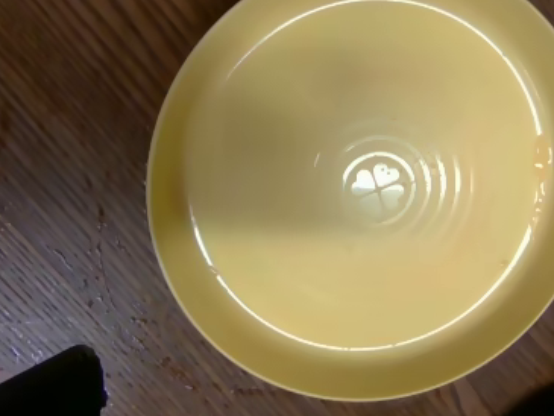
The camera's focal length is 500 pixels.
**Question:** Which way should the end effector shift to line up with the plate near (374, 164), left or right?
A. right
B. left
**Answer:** A

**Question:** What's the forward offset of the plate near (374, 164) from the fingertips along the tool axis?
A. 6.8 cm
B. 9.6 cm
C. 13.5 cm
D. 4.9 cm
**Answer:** C

